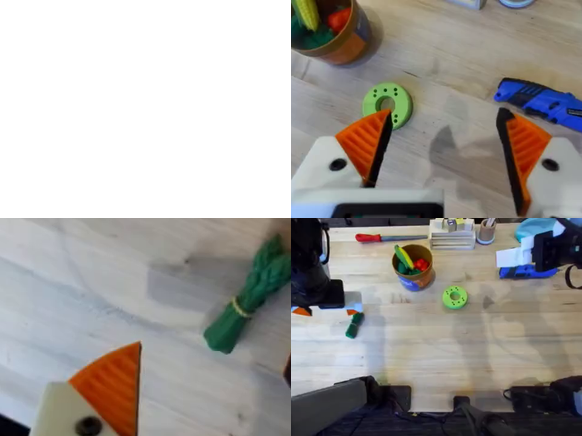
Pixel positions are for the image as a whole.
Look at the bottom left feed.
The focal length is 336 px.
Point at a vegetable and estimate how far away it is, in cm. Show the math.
Pixel: (253, 294)
Endpoints: (209, 347), (286, 251)
Size in pixels = √((286 − 209)² + (347 − 251)²) = 123 px
Actual size ≈ 9.1 cm
Depth = focal length × actual size / size in pixels = 336 × 9.1 / 123 = 24.9 cm
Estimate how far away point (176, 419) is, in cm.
36.5
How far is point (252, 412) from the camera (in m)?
0.33
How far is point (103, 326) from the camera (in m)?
0.34
